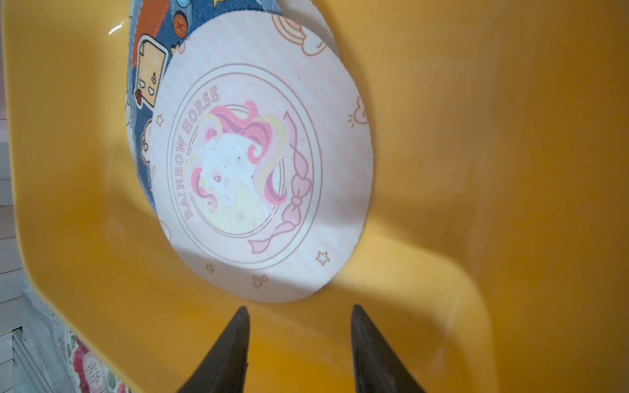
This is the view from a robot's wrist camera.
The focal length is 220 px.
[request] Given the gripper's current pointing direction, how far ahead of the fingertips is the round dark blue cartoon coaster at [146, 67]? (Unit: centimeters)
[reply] roughly 12.9 cm
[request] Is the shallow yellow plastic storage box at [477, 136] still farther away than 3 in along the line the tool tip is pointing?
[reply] no
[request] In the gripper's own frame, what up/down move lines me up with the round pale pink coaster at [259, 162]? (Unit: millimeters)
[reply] up by 44 mm
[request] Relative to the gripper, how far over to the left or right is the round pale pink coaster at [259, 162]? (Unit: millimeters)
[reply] left by 28 mm
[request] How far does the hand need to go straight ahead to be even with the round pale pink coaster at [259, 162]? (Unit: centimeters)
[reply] roughly 6.4 cm
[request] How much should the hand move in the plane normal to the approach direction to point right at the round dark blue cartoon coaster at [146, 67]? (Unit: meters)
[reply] left by 0.123 m, up by 0.094 m
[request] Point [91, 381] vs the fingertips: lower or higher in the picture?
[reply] lower
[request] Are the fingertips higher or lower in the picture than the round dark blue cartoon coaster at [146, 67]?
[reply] lower
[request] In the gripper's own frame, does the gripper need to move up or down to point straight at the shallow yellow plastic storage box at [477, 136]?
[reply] up
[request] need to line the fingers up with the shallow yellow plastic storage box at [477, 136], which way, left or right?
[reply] right
